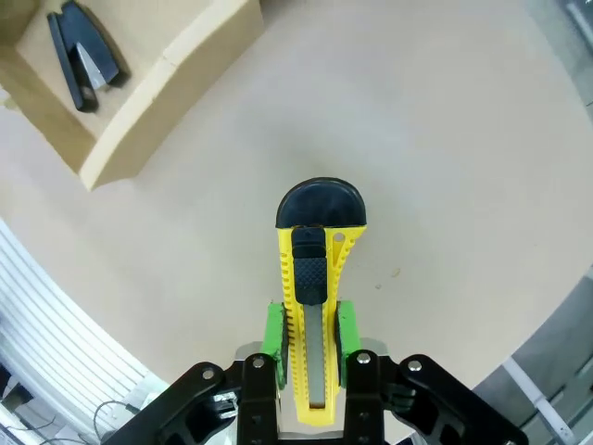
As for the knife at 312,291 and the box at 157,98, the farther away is the box.
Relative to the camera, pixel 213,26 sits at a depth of 0.182 meters.
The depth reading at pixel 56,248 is 0.309 meters.
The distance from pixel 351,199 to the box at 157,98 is 0.155 meters.
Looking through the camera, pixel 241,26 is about 0.210 meters away.
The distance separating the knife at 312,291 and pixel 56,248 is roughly 0.329 meters.
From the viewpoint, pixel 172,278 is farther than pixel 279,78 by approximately 0.048 meters.
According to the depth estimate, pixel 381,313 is 0.332 meters from the camera.
